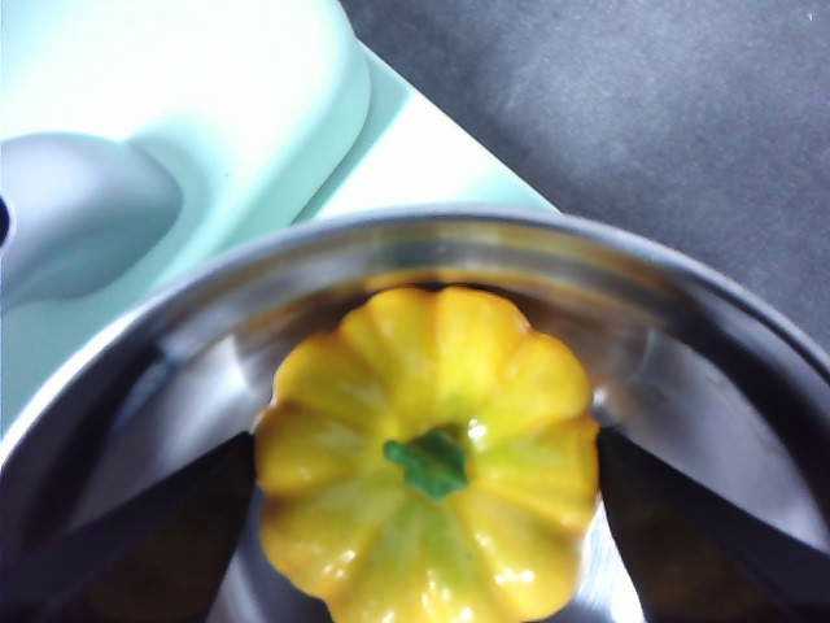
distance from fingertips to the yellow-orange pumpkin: 2.2 centimetres
